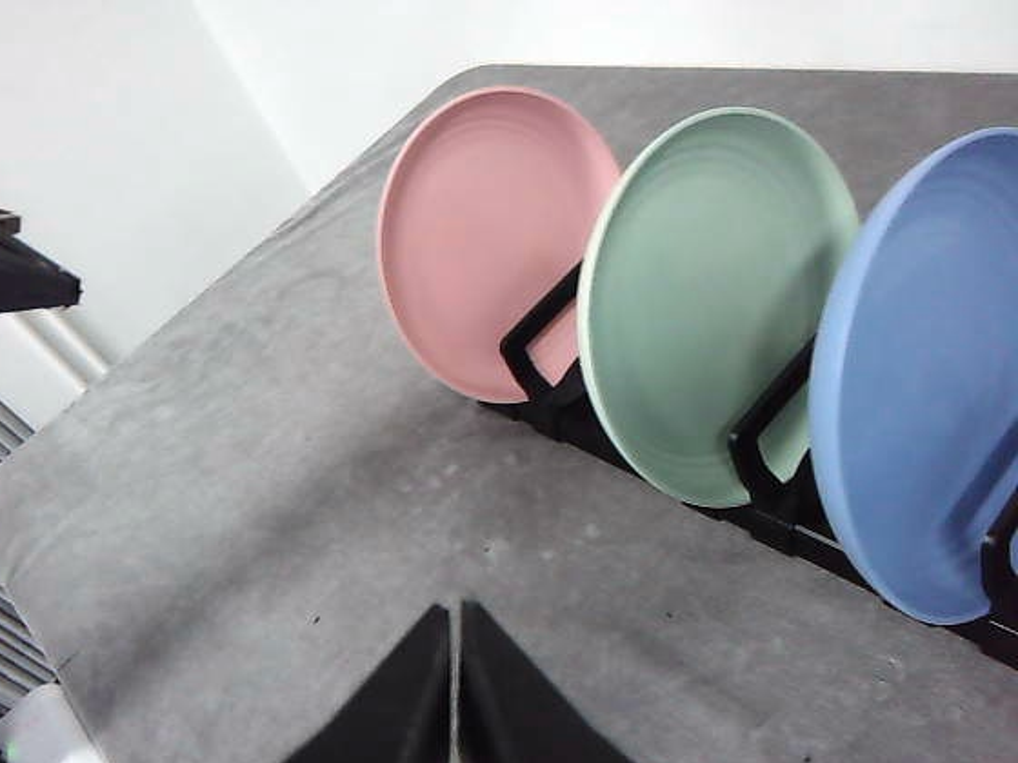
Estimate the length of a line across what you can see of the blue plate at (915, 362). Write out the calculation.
True size ≈ 16.9 cm
Edge pixels: (913, 169), (913, 614)
Apparent size = 614 - 169 = 445 px
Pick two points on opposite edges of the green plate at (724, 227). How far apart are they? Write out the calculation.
True size ≈ 18.7 cm
Edge pixels: (631, 464), (771, 114)
Apparent size = sqrt((771 - 631)^2 + (464 - 114)^2) = 377 px
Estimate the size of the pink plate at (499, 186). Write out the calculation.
True size ≈ 18.6 cm
Edge pixels: (424, 363), (538, 94)
Apparent size = sqrt((538 - 424)^2 + (363 - 94)^2) = 292 px
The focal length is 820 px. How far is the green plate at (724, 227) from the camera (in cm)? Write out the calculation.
Depth = focal length * true size / apparent size = 820 * 18.7 / 377 = 40.7 cm
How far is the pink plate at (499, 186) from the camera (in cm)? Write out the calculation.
Depth = focal length * true size / apparent size = 820 * 18.6 / 292 = 52.2 cm
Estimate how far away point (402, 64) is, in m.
1.187
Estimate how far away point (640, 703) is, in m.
0.412
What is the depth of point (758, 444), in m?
0.428
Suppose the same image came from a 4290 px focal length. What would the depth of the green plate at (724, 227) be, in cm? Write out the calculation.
Depth = focal length * true size / apparent size = 4290 * 18.7 / 377 = 212.8 cm
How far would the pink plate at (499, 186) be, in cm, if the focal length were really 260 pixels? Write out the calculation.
Depth = focal length * true size / apparent size = 260 * 18.6 / 292 = 16.6 cm
